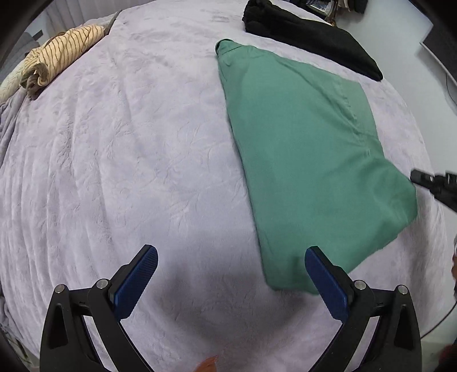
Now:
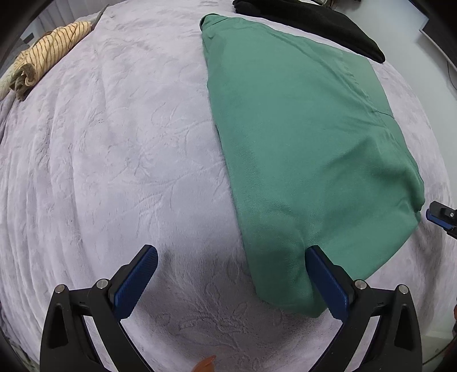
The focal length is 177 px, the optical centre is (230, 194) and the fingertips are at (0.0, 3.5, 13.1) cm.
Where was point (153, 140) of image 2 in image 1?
[180, 155]
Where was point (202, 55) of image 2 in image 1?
[218, 78]
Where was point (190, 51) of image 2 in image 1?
[208, 72]
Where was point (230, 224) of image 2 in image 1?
[244, 225]
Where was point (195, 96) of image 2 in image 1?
[214, 118]
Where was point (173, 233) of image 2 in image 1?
[199, 232]
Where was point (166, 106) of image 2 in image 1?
[189, 125]
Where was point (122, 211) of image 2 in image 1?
[154, 214]
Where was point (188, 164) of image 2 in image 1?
[211, 177]
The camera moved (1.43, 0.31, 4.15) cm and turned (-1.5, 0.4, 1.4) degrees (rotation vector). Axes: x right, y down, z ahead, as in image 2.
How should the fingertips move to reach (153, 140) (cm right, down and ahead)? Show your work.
Same point in image 1: (180, 155)
Lens distortion: too large to triangulate
Estimated depth ≈ 15.2 cm
Right of the camera ≈ -7.3 cm
Down from the camera ≈ -5.2 cm
Offset = (right, down, depth) - fingertips = (-7.3, -5.2, 15.2) - (0.0, 3.5, 13.1) = (-7.3, -8.7, 2.1) cm
Between the fingers? no
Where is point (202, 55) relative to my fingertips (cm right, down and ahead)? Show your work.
Same point in image 1: (218, 78)
Lens distortion: too large to triangulate
Estimated depth ≈ 18.6 cm
Right of the camera ≈ -3.8 cm
Down from the camera ≈ -19.2 cm
Offset = (right, down, depth) - fingertips = (-3.8, -19.2, 18.6) - (0.0, 3.5, 13.1) = (-3.8, -22.7, 5.5) cm
Between the fingers? no
